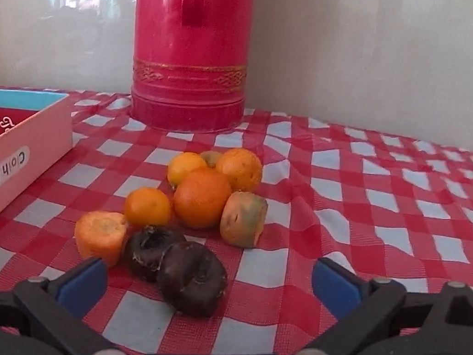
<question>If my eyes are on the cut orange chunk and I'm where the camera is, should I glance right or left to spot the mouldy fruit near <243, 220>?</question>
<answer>right</answer>
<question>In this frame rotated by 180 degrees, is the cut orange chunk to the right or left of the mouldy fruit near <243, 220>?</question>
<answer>right</answer>
